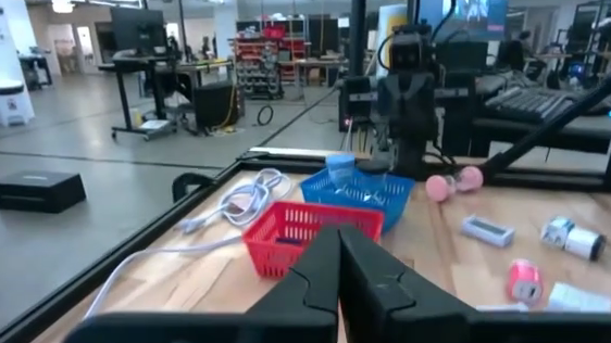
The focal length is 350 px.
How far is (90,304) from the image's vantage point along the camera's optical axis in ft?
1.245

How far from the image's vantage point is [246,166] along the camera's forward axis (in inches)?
30.72

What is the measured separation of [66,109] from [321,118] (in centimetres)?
381.3

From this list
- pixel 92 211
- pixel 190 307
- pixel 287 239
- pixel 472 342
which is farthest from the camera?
pixel 92 211

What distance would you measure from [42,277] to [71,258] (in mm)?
172

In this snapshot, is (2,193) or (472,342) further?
(2,193)

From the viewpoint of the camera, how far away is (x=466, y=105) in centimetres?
51.7

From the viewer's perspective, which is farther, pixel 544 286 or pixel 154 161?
pixel 154 161

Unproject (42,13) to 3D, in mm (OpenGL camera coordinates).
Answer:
(-3669, 2211, -4892)

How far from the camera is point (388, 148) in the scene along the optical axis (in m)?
0.740

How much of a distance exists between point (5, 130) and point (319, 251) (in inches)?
240.24

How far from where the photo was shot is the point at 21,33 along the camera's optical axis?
4734 millimetres

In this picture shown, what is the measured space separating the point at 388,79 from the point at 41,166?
3931 mm

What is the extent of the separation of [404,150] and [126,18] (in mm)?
3961

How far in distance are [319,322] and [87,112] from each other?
20.158 ft

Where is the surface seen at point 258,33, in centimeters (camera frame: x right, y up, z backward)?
(-66.3, 194.4, -494.9)

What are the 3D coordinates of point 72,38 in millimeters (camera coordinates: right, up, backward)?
(-3340, 1908, -5014)

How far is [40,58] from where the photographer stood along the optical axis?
16.294ft

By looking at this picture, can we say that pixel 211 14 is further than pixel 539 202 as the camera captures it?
Yes

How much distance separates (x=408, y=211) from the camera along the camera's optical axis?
58.1 cm

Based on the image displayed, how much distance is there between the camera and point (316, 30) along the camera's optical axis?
196.11 inches

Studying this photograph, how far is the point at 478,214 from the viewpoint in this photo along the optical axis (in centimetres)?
56.3

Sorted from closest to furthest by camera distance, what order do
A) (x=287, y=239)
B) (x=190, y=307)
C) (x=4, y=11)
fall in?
(x=190, y=307) < (x=287, y=239) < (x=4, y=11)
